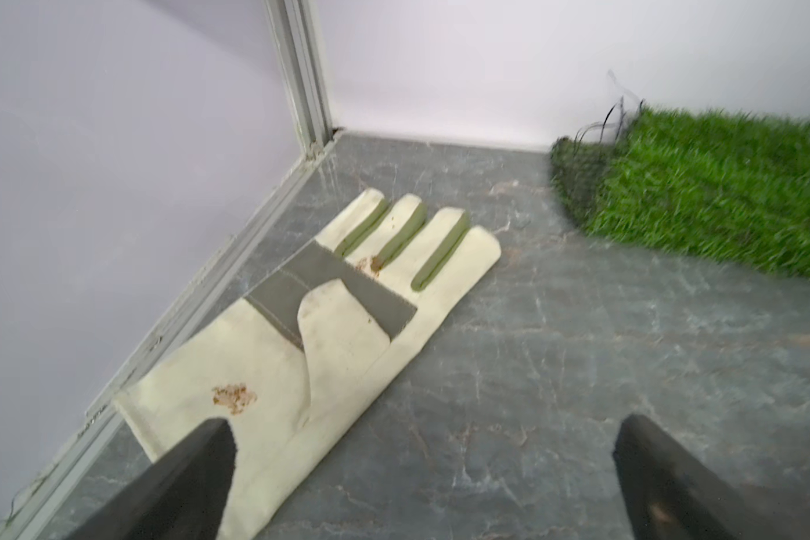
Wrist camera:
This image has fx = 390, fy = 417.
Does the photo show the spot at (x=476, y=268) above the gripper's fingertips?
Yes
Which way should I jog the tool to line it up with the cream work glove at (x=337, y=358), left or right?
Left
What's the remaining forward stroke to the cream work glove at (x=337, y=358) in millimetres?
126 mm
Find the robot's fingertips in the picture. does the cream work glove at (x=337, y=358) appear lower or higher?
Higher
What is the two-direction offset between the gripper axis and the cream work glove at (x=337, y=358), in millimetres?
51 mm left, 102 mm down
